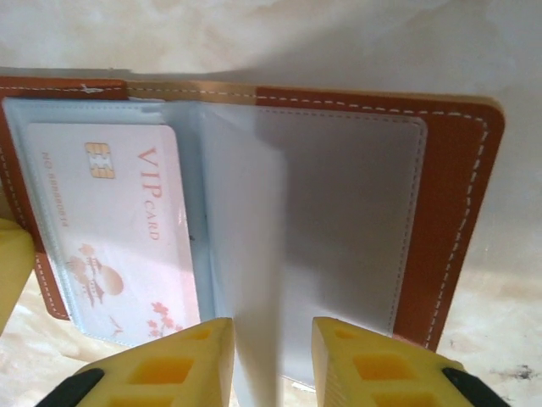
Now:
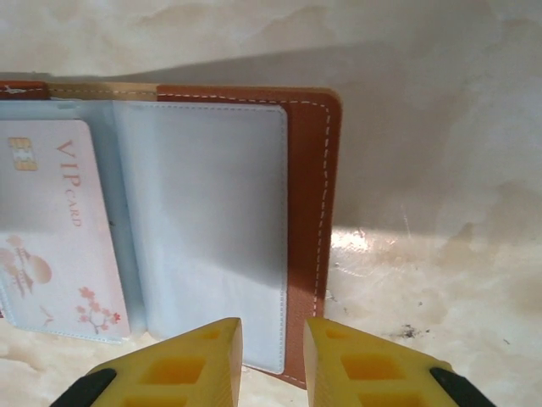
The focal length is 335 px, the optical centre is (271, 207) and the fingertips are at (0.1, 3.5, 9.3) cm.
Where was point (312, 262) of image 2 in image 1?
[432, 298]
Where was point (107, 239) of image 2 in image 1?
[187, 255]
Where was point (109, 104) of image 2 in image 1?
[194, 107]
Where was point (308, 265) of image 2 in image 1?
[426, 302]
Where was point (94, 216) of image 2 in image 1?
[174, 230]
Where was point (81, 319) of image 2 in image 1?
[152, 333]
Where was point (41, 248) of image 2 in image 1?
[114, 260]
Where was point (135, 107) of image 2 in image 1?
[225, 111]
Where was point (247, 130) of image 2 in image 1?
[373, 144]
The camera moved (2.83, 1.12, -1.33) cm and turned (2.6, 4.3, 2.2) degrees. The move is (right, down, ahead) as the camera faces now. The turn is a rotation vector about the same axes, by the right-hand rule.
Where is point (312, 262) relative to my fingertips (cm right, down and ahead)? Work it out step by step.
Same point in image 1: (432, 298)
Lens distortion: small
Without the rotation = (432, 298) rotated by (-2.6, -4.3, -2.2) degrees = (407, 306)
Shift in x = 407 - 312 = 95 px
Pixels from centre = 407 - 271 = 136 px
Depth = (focal length * move right - pixels from centre * move ahead) / shift = (335 * 2.83 - 136 * (-1.33)) / 95 = (948.05 - (-180.88)) / 95 = 1128.93 / 95 = 11.9 cm
Right of the camera = (x - centre x) * depth / focal length = (312 - 271) * 11.9 / 335 = 1.5 cm
Down from the camera = (y - centre y) * depth / focal length = (262 - 207) * 11.9 / 335 = 2.0 cm
From the fingertips = (right, down, depth) - fingertips = (1.5, 2.0, 11.9) - (0.1, 3.5, 9.3) = (1.4, -1.5, 2.6) cm
If I closed now, would that point be between the fingertips? no
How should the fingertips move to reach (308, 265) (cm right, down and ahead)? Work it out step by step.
Same point in image 1: (426, 302)
Lens distortion: small
Without the rotation = (426, 302) rotated by (-2.6, -4.3, -2.2) degrees = (402, 310)
Shift in x = 402 - 308 = 94 px
Pixels from centre = 402 - 271 = 131 px
Depth = (focal length * move right - pixels from centre * move ahead) / shift = (335 * 2.83 - 131 * (-1.33)) / 94 = (948.05 - (-174.23)) / 94 = 1122.28 / 94 = 11.9 cm
Right of the camera = (x - centre x) * depth / focal length = (308 - 271) * 11.9 / 335 = 1.3 cm
Down from the camera = (y - centre y) * depth / focal length = (265 - 207) * 11.9 / 335 = 2.1 cm
From the fingertips = (right, down, depth) - fingertips = (1.3, 2.1, 11.9) - (0.1, 3.5, 9.3) = (1.2, -1.4, 2.6) cm
If I closed now, would that point be between the fingertips? no
